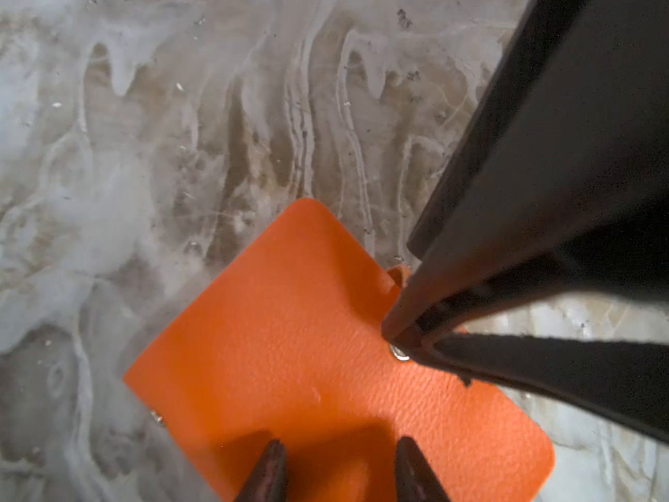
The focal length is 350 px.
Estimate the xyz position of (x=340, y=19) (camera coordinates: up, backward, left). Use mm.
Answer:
(90, -148, -3)

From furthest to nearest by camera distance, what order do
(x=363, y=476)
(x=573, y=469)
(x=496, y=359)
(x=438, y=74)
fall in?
(x=438, y=74) > (x=573, y=469) > (x=363, y=476) > (x=496, y=359)

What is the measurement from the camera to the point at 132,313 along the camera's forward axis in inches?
4.38

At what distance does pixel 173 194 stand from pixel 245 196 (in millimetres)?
24

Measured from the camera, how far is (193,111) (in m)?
0.130

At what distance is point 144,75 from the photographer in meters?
0.131

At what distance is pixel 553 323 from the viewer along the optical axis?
0.129 metres

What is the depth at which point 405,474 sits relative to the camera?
7.9 centimetres

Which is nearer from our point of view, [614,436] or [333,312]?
[333,312]

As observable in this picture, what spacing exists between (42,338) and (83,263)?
0.024 metres

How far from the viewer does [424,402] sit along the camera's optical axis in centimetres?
9.8

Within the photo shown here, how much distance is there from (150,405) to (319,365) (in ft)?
0.156

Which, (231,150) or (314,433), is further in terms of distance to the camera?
(231,150)

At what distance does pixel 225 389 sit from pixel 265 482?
28mm

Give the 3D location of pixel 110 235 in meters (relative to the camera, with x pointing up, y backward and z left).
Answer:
(0.005, -0.116, 0.074)

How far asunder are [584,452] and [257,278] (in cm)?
12.8

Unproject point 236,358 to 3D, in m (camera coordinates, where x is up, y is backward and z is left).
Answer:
(-0.029, -0.098, 0.028)

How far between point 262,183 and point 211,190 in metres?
0.018

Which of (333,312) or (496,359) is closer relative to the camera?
(496,359)

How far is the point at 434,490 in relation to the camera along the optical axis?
0.072m

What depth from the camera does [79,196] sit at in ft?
0.386

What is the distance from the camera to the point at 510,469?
0.095m

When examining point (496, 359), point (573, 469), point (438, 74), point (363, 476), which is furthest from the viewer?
point (438, 74)
